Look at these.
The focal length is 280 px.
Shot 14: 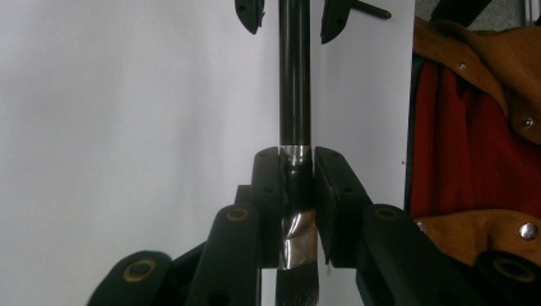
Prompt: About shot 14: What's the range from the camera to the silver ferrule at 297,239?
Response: Maybe 0.089 meters.

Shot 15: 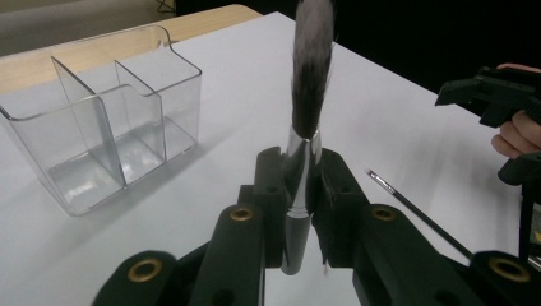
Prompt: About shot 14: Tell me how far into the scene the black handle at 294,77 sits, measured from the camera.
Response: Its depth is about 0.087 meters.

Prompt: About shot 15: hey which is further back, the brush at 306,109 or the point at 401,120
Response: The point at 401,120 is the more distant one.

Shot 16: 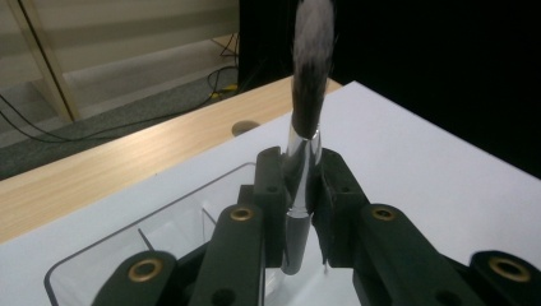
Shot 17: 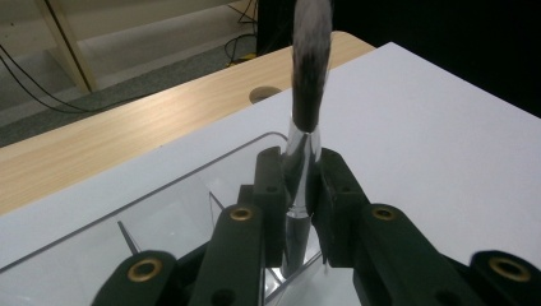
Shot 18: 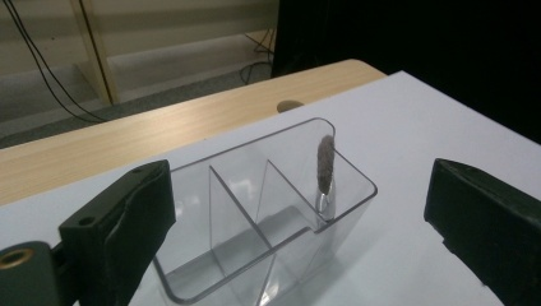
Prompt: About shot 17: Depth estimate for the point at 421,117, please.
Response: Looks like 0.328 meters.

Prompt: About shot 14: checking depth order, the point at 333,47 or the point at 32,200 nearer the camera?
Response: That's the point at 32,200.

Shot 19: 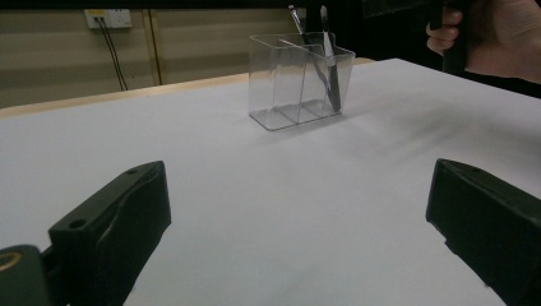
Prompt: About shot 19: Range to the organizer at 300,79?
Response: Estimated at 0.323 meters.

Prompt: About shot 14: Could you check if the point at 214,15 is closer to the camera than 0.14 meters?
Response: no

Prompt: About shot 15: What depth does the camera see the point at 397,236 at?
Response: Close to 0.061 meters.

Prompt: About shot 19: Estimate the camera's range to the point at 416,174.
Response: About 0.286 meters from the camera.

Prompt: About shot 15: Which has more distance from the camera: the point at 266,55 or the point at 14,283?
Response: The point at 266,55 sits farther back.

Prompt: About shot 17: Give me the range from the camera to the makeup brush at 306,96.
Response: The depth is 0.069 meters.

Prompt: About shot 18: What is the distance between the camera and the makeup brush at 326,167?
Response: Close to 0.185 meters.

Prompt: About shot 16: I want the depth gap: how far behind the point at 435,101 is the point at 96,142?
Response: It's 0.395 meters farther away.

